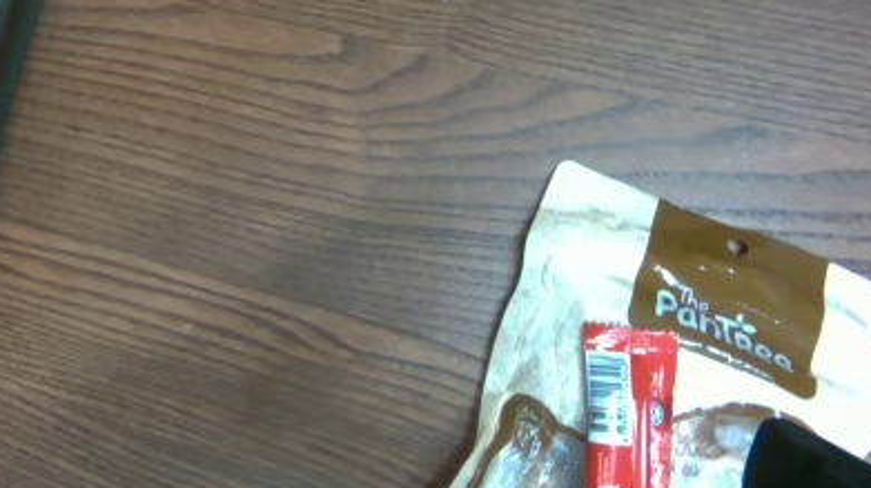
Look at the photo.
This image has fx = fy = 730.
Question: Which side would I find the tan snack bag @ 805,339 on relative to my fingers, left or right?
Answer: right

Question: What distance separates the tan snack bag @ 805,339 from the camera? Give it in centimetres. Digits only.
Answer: 27.1

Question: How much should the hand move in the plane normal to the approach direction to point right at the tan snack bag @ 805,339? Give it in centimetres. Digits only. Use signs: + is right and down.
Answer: [17.1, 9.3]

